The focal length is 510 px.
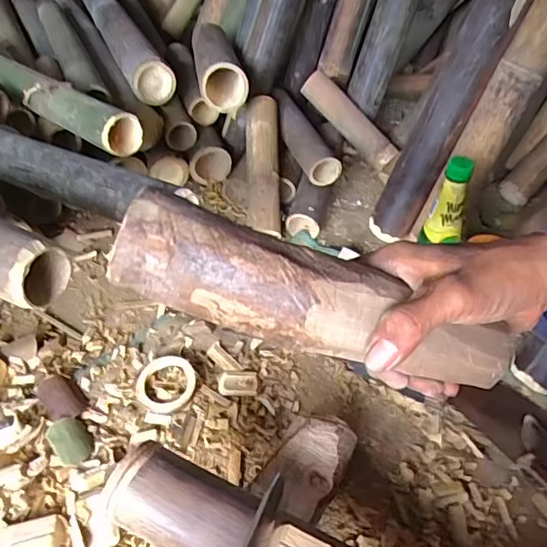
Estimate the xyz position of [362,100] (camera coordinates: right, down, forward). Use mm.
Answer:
(161, -312, 919)

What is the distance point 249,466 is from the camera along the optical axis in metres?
0.570

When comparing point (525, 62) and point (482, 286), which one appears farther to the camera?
point (525, 62)

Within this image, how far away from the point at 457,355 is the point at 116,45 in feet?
2.896

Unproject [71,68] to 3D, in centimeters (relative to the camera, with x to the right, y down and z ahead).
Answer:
(-35.8, -36.4, 90.2)

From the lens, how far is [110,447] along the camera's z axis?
57.6cm

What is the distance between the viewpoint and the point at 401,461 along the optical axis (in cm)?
58.6

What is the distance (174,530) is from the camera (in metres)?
0.419

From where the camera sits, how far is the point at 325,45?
0.986 metres

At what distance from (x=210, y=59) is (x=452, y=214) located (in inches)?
18.41

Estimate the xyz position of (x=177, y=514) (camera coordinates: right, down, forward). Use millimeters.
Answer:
(-79, 199, 420)

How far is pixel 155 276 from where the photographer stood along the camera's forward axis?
30.1cm

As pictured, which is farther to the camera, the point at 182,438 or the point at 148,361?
the point at 148,361

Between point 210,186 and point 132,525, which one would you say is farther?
point 210,186

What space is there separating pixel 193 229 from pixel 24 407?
431mm

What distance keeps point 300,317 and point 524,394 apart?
1.562ft

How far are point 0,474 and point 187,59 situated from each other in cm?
80.0

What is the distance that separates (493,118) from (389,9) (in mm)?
324

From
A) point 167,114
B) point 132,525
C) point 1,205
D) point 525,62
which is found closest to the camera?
point 132,525

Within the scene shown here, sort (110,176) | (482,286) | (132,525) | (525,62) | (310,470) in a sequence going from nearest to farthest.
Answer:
(482,286) → (132,525) → (310,470) → (110,176) → (525,62)

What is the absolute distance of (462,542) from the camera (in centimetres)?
51.8

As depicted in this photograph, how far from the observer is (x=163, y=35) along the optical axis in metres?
1.227

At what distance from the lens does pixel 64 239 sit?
818 millimetres
